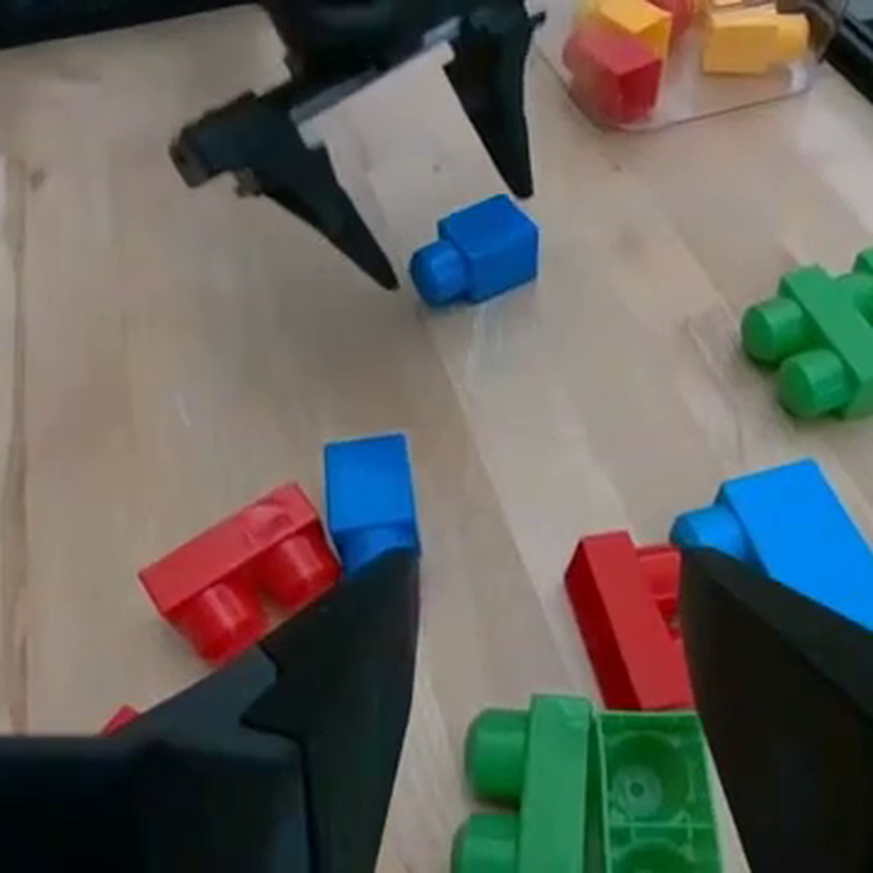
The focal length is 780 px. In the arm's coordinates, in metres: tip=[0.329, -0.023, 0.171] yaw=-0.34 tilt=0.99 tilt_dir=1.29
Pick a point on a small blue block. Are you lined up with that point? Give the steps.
Small blue block: pixel (476, 250)
Where the gripper would land if lowered vertically: (554, 801)
Gap right in the image ≈ -0.023 m
Gap up in the image ≈ 0.236 m
Image right, in the arm's axes = (cos(yaw), sin(yaw)) = (cos(-0.34), sin(-0.34)) = (0.943, -0.333)
Image up, in the arm's axes = (-sin(yaw), cos(yaw)) = (0.333, 0.943)
Move = gap right · image right + gap up · image up = -0.023 · (0.943, -0.333) + 0.236 · (0.333, 0.943) = (0.057, 0.230) m
New position = tip + move = (0.329, -0.023) + (0.057, 0.230) = (0.386, 0.207) m
Length of the move = √(0.057² + 0.230²) = 0.237 m
Lined up (within 0.02 m)? 0.237 ≥ 0.02, so no
